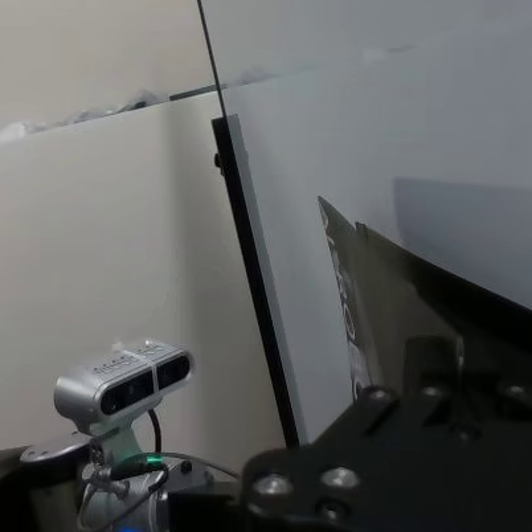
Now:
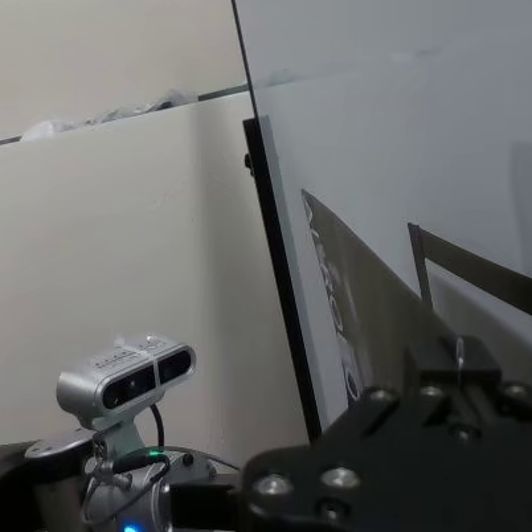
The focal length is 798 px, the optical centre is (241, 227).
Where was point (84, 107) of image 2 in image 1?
[56, 109]
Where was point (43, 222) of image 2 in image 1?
[15, 225]
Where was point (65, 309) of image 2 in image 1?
[39, 311]
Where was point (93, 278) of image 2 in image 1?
[66, 280]
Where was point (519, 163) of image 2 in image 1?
[447, 163]
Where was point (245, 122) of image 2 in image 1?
[214, 121]
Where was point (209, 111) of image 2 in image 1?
[180, 111]
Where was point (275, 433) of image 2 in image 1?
[252, 432]
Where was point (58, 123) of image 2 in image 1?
[30, 125]
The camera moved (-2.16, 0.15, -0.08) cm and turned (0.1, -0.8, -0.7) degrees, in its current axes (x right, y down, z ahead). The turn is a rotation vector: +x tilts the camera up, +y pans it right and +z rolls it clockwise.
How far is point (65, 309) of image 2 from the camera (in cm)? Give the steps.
Same point in image 1: (39, 311)
Lens distortion: small
Without the rotation = (39, 311) rotated by (-0.1, 0.8, 0.7) degrees = (50, 310)
Shift in x = 50 - 65 = -15 px
Pixels from centre = 50 - 241 = -191 px
Depth = (focal length * move right - pixels from centre * move ahead) / shift = (798 * (-2.16) - (-191) * (-0.08)) / (-15) = (-1723.68 - 15.28) / (-15) = -1738.96 / (-15) = 115.9 cm
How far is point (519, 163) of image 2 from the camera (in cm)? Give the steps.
Same point in image 1: (447, 163)
Lens distortion: small
Without the rotation = (447, 163) rotated by (-0.1, 0.8, 0.7) degrees = (460, 167)
Shift in x = 460 - 519 = -59 px
Pixels from centre = 460 - 241 = 219 px
Depth = (focal length * move right - pixels from centre * move ahead) / shift = (798 * (-2.16) - 219 * (-0.08)) / (-59) = (-1723.68 - (-17.52)) / (-59) = -1706.16 / (-59) = 28.9 cm
